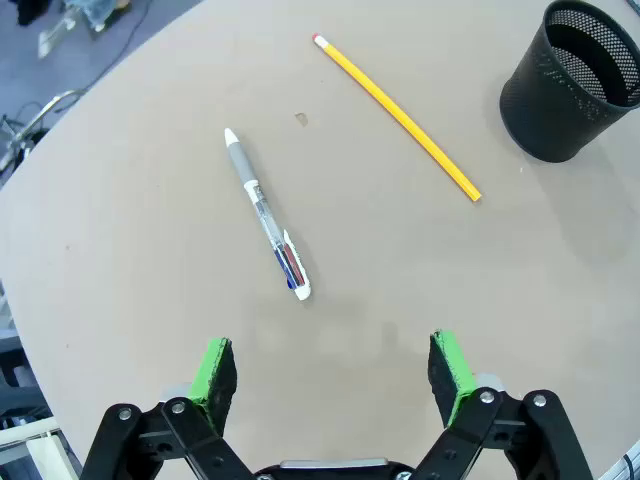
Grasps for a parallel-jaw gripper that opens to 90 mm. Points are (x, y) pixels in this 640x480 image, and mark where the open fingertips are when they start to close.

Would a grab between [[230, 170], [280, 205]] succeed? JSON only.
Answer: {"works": false, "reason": "slips"}

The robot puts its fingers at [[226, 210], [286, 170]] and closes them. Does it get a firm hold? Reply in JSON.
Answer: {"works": true}

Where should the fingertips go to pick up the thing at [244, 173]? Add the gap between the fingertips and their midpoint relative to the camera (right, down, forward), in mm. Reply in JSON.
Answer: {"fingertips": [[234, 205], [279, 178]], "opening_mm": 40, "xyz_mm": [-46, -39, 265]}

